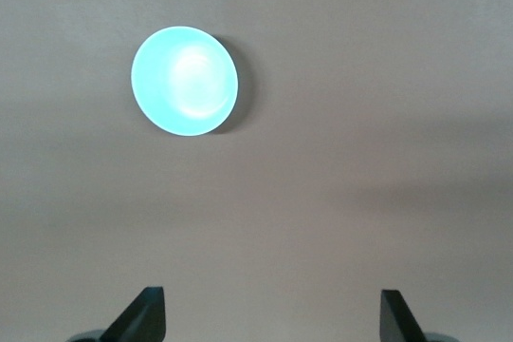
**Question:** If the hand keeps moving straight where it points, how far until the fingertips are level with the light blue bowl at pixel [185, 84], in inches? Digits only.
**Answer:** 11.6

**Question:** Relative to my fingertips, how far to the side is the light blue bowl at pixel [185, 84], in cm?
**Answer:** left by 12.5

